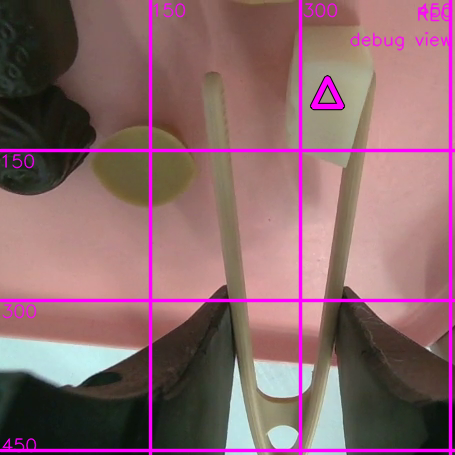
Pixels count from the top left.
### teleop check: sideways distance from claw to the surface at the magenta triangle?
right by 0.4 in

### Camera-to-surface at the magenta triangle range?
3.9 in

